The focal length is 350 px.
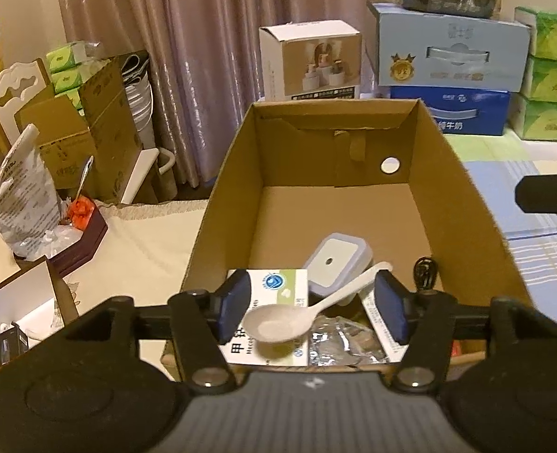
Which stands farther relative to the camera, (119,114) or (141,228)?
(119,114)

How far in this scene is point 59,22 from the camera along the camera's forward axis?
1.30 m

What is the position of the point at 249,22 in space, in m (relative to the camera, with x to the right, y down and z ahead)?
(-0.139, -0.850, 1.292)

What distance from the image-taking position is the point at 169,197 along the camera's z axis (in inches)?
62.95

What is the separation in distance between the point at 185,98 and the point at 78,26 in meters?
0.72

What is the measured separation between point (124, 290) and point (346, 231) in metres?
0.56

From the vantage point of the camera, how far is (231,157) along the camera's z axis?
12.73 inches

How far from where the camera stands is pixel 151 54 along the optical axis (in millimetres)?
1356

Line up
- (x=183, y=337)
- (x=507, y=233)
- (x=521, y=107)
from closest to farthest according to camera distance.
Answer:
1. (x=183, y=337)
2. (x=507, y=233)
3. (x=521, y=107)

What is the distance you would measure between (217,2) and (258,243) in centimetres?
132.4

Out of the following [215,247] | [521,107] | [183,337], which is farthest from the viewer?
[521,107]

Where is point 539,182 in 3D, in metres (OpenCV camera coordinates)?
(0.132, -0.019, 0.140)

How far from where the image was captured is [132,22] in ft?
4.34

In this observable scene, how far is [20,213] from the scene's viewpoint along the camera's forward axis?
0.77 meters

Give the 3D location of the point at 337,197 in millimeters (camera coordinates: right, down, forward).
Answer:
(78, -38, 460)

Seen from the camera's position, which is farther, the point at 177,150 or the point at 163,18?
the point at 177,150

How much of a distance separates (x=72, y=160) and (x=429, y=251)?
100.4 centimetres

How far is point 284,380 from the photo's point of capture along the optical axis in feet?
0.21

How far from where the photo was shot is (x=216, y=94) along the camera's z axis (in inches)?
62.00

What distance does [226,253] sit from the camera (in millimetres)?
307

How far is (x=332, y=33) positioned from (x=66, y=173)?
2.959 feet

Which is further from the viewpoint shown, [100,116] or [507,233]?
[100,116]

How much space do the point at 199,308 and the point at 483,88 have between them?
598 millimetres
